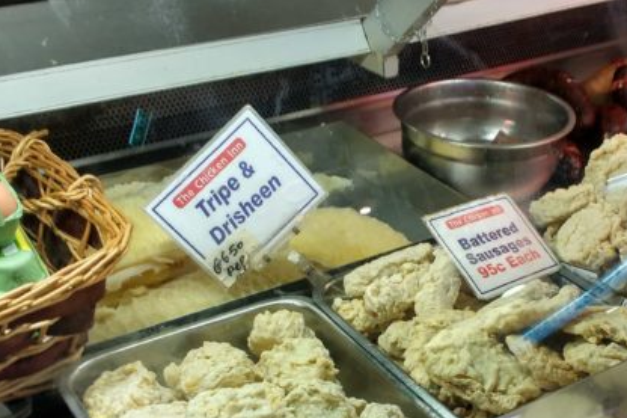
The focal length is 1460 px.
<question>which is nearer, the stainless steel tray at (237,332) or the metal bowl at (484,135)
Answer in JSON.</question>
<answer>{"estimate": "stainless steel tray"}</answer>
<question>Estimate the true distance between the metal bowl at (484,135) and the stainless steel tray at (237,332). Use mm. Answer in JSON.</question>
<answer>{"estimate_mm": 422}</answer>
